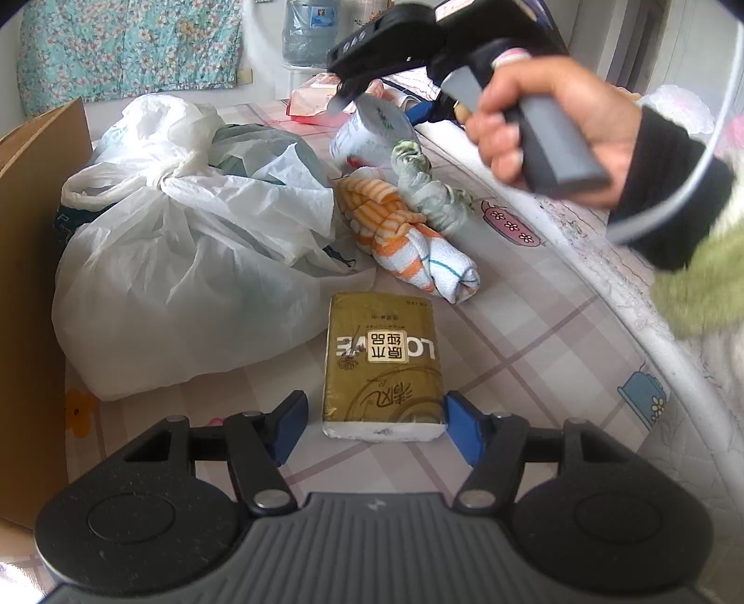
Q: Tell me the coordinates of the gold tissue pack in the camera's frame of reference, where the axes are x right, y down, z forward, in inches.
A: (0.1, 0.8, 6.0)
